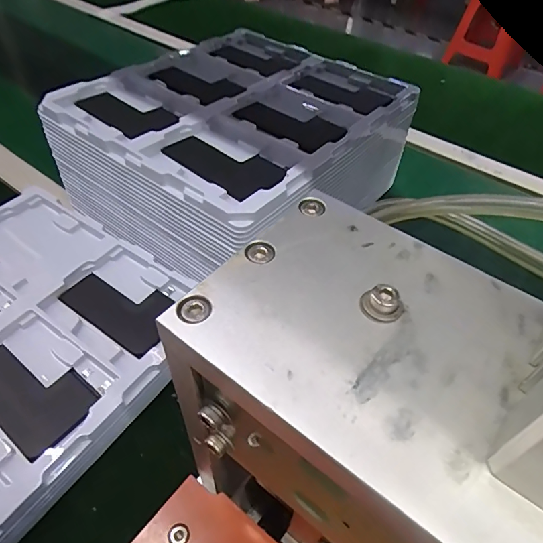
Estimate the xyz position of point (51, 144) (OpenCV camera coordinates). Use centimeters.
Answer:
(-23.4, -13.5, 44.9)

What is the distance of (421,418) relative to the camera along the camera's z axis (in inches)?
4.01

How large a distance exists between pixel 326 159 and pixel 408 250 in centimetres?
26.1

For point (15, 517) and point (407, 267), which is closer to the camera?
point (407, 267)

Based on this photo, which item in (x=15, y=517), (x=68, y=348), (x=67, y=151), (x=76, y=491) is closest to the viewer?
(x=15, y=517)

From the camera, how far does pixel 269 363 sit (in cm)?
10.9

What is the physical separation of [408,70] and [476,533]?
2.874 ft

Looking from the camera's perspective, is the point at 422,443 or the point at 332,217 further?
the point at 332,217

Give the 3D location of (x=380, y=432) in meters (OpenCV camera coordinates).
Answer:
(0.026, 0.038, 0.099)

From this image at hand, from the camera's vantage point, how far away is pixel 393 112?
45.5cm

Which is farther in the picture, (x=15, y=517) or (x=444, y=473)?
(x=15, y=517)

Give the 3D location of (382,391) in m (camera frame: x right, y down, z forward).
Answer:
(0.028, 0.030, 0.106)

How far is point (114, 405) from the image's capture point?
320 millimetres

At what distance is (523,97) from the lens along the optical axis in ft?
2.494

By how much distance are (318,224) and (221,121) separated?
0.322 m

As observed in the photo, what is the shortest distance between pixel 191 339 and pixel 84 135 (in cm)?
36.2

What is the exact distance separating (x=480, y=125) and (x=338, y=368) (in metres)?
0.803

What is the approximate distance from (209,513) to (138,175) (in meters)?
0.283

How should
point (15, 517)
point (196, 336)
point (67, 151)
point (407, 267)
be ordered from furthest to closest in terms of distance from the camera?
point (67, 151) → point (15, 517) → point (407, 267) → point (196, 336)

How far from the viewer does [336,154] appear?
0.397 metres

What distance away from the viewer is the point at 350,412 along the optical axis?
10.2 centimetres

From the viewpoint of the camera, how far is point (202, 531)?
20.0 cm

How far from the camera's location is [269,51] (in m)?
0.548
